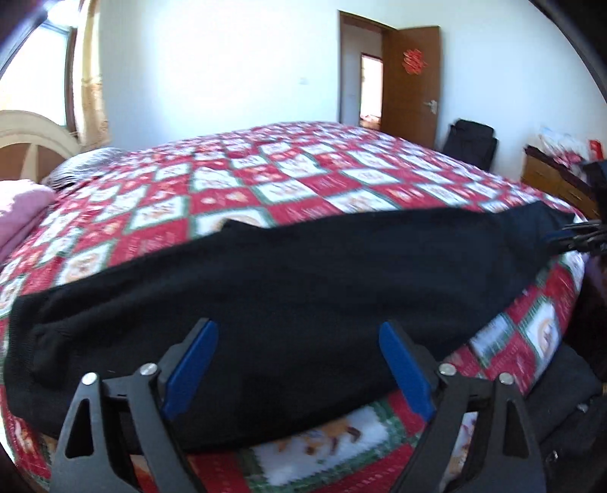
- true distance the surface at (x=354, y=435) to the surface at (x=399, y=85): 3.24 m
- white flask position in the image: no white flask visible
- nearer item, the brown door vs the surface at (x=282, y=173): the surface at (x=282, y=173)
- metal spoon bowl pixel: not in view
